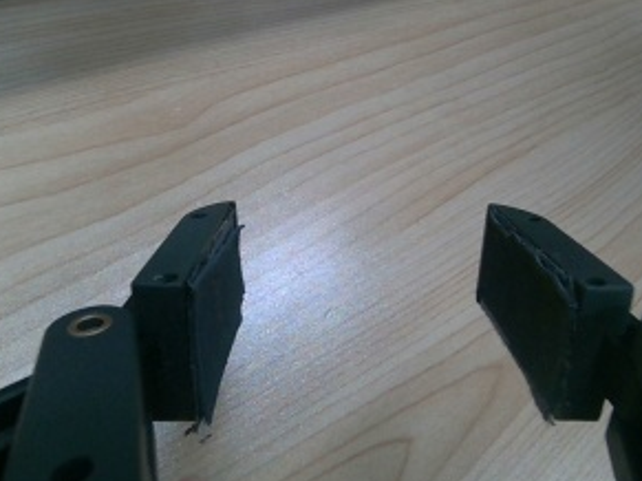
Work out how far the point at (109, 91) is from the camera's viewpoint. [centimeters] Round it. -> I'd estimate 16 cm.
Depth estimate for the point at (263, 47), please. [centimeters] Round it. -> Roughly 19 cm.
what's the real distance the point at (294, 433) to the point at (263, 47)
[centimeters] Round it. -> Looks like 15 cm.
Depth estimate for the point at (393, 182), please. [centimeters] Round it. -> The point at (393, 182) sits about 17 cm away.
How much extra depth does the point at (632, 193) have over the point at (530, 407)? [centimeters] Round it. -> Approximately 6 cm.
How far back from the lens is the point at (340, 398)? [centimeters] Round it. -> It's about 13 cm away.
